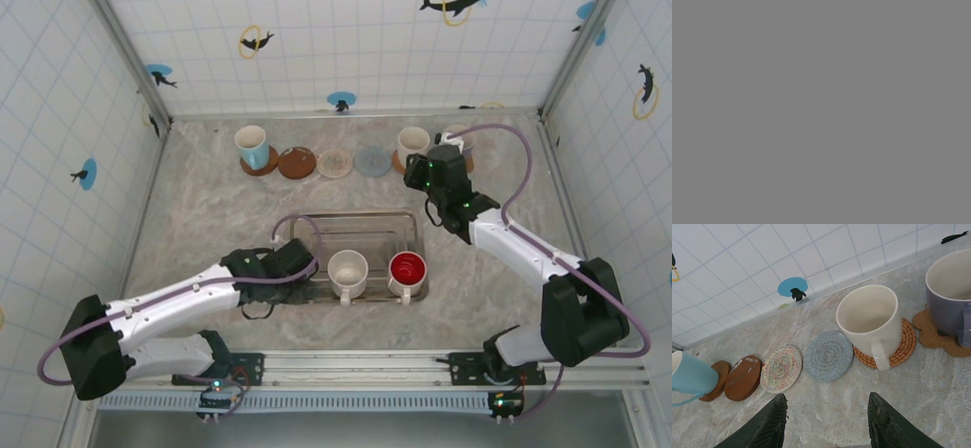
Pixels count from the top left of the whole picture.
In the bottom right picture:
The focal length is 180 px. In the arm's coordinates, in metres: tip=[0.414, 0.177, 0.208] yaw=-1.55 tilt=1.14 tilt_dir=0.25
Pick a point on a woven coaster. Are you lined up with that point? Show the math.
Woven coaster: pixel (906, 343)
Going straight down, the gripper lands at: (895, 443)
Error right in the image ~ 0.050 m
Error up in the image ~ 0.138 m
Image right, in the arm's axes = (cos(yaw), sin(yaw)) = (cos(-1.55), sin(-1.55)) = (0.021, -1.000)
Image up, in the arm's axes = (-sin(yaw), cos(yaw)) = (1.000, 0.021)
Move = error right * image right + error up * image up = 0.050 * (0.021, -1.000) + 0.138 * (1.000, 0.021) = (0.139, -0.047) m
Goal = tip + move = (0.414, 0.177) + (0.139, -0.047) = (0.553, 0.130) m
Distance to move = sqrt(0.139**2 + (-0.047)**2) = 0.147 m
Lined up (within 0.02 m)? 0.147 >= 0.02, so no
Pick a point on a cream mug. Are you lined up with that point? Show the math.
Cream mug: pixel (873, 324)
Going straight down, the gripper lands at: (895, 443)
Error right in the image ~ 0.009 m (measured in the arm's xy plane; from this camera angle, the point appears left of the landing spot)
Error up in the image ~ 0.170 m
Image right, in the arm's axes = (cos(yaw), sin(yaw)) = (cos(-1.55), sin(-1.55)) = (0.021, -1.000)
Image up, in the arm's axes = (-sin(yaw), cos(yaw)) = (1.000, 0.021)
Move = error right * image right + error up * image up = 0.009 * (0.021, -1.000) + 0.170 * (1.000, 0.021) = (0.170, -0.005) m
Goal = tip + move = (0.414, 0.177) + (0.170, -0.005) = (0.584, 0.172) m
Distance to move = sqrt(0.170**2 + (-0.005)**2) = 0.170 m
Lined up (within 0.02 m)? 0.170 >= 0.02, so no
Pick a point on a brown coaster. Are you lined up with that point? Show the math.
Brown coaster: pixel (743, 377)
Going straight down, the gripper lands at: (895, 443)
Error right in the image ~ -0.304 m
Error up in the image ~ 0.146 m
Image right, in the arm's axes = (cos(yaw), sin(yaw)) = (cos(-1.55), sin(-1.55)) = (0.021, -1.000)
Image up, in the arm's axes = (-sin(yaw), cos(yaw)) = (1.000, 0.021)
Move = error right * image right + error up * image up = -0.304 * (0.021, -1.000) + 0.146 * (1.000, 0.021) = (0.140, 0.307) m
Goal = tip + move = (0.414, 0.177) + (0.140, 0.307) = (0.554, 0.484) m
Distance to move = sqrt(0.140**2 + 0.307**2) = 0.337 m
Lined up (within 0.02 m)? 0.337 >= 0.02, so no
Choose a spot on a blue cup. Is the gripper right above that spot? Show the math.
Blue cup: pixel (690, 375)
Going straight down, the gripper lands at: (895, 443)
Error right in the image ~ -0.382 m
Error up in the image ~ 0.137 m
Image right, in the arm's axes = (cos(yaw), sin(yaw)) = (cos(-1.55), sin(-1.55)) = (0.021, -1.000)
Image up, in the arm's axes = (-sin(yaw), cos(yaw)) = (1.000, 0.021)
Move = error right * image right + error up * image up = -0.382 * (0.021, -1.000) + 0.137 * (1.000, 0.021) = (0.129, 0.385) m
Goal = tip + move = (0.414, 0.177) + (0.129, 0.385) = (0.543, 0.562) m
Distance to move = sqrt(0.129**2 + 0.385**2) = 0.406 m
Lined up (within 0.02 m)? 0.406 >= 0.02, so no
